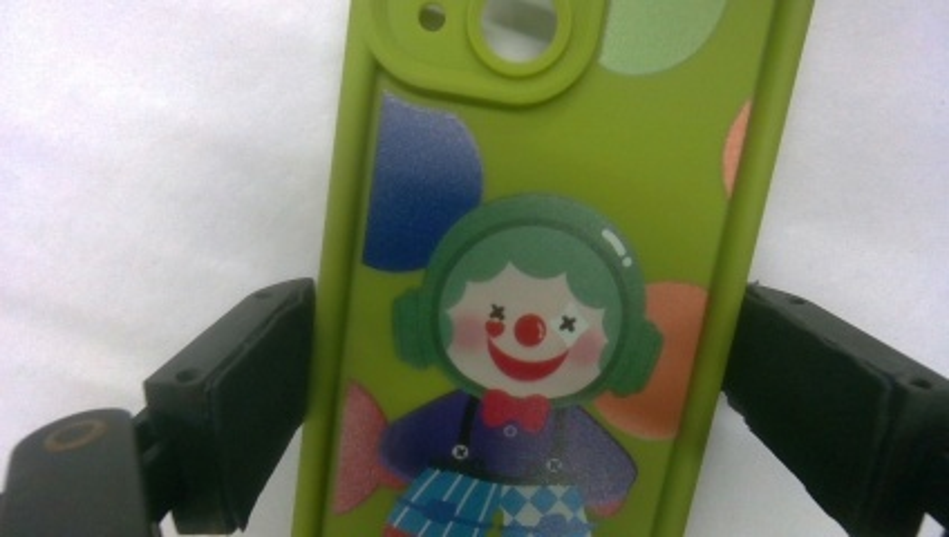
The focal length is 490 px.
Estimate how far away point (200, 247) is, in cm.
10.1
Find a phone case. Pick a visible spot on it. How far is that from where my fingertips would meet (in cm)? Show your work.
Where the fingertips would meet: pixel (512, 296), depth: about 11.2 cm
Phone case: pixel (558, 142), depth: about 7.4 cm
Ahead = object depth - fingertip depth = 7.4 - 11.2 = -3.8 cm
Right of the fingertips: about 0.4 cm
Down from the fingertips: about -2.6 cm
Distance = sqrt(ahead^2 + right^2 + down^2) = sqrt((-3.8)^2 + 0.4^2 + (-2.6)^2) = 4.6 cm
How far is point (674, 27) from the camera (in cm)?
8.3
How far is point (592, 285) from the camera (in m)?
0.09
